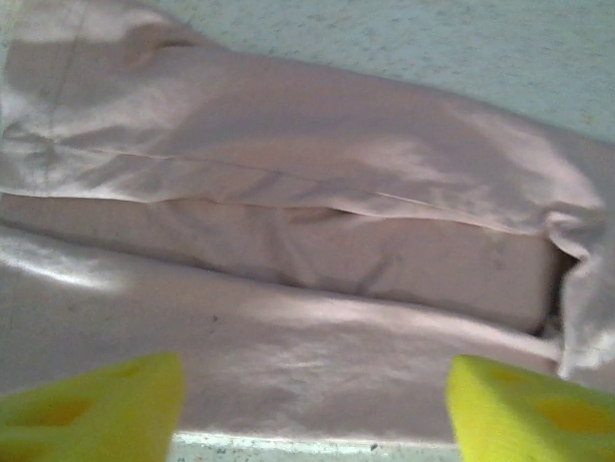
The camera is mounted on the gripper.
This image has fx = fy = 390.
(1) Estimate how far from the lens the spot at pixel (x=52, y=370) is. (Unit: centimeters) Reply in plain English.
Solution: Along the camera's viewing axis, the spot at pixel (x=52, y=370) is 21.9 centimeters out.
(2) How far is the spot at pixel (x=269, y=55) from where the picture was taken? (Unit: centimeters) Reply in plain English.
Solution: The spot at pixel (x=269, y=55) has a depth from the camera of 25.2 centimeters.
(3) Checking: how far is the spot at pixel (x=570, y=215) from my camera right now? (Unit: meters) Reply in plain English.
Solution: In camera coordinates, the spot at pixel (x=570, y=215) has a depth of 0.319 meters.
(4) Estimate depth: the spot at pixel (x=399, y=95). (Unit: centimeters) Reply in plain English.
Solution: The depth of the spot at pixel (x=399, y=95) is 27.8 centimeters.
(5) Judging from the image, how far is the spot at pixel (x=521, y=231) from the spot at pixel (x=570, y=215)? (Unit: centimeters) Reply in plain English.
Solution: The spot at pixel (x=570, y=215) lies at a distance from the spot at pixel (x=521, y=231) of about 5.1 centimeters.
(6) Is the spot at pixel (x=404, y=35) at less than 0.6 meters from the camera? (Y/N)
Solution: Y
